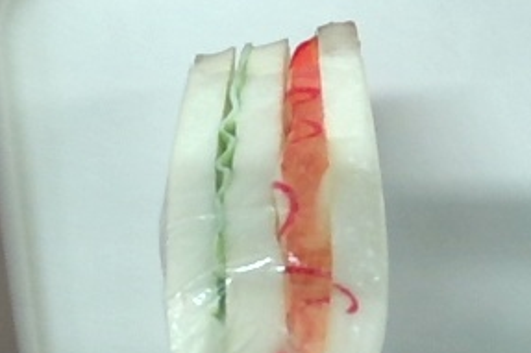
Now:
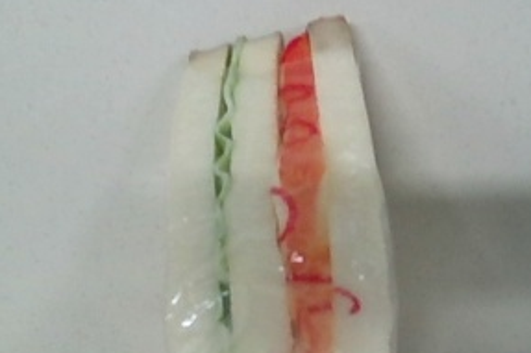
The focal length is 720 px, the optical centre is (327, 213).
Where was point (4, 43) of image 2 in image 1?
hidden
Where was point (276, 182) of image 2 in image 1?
moved
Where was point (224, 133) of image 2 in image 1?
moved
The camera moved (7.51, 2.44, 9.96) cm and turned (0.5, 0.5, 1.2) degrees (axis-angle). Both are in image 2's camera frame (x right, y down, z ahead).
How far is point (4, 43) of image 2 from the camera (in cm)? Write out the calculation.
Match in image 1: hidden, so can't triangulate
Depth ≈ 20.8 cm
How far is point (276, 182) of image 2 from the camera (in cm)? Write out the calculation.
Match in image 1: it moved, so can't triangulate
Depth ≈ 15.7 cm
